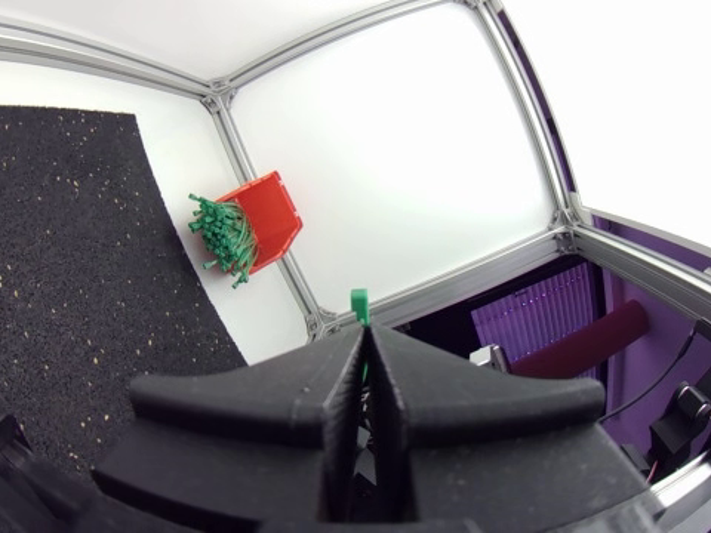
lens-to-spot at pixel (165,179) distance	500 millimeters.
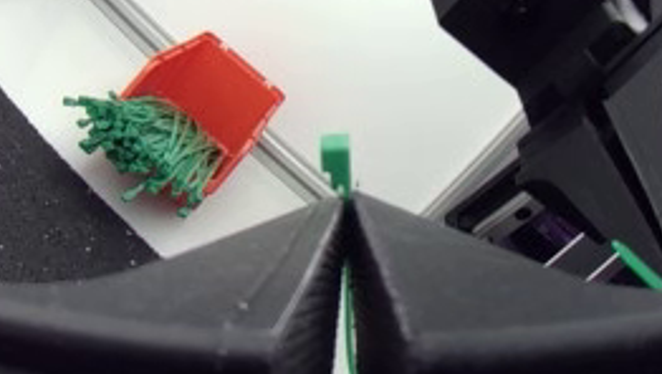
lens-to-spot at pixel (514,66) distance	190 millimeters.
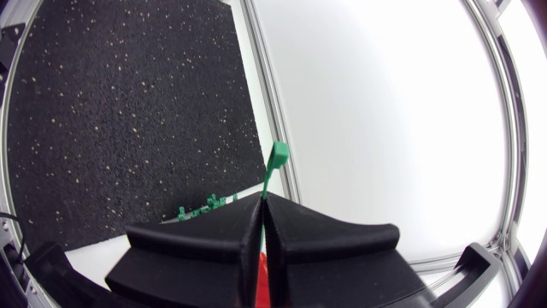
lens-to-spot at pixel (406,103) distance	406 millimeters.
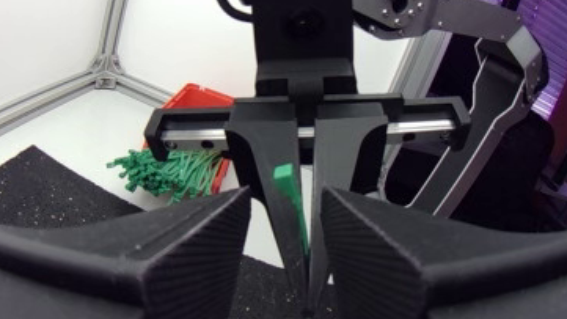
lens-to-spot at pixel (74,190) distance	495 millimeters.
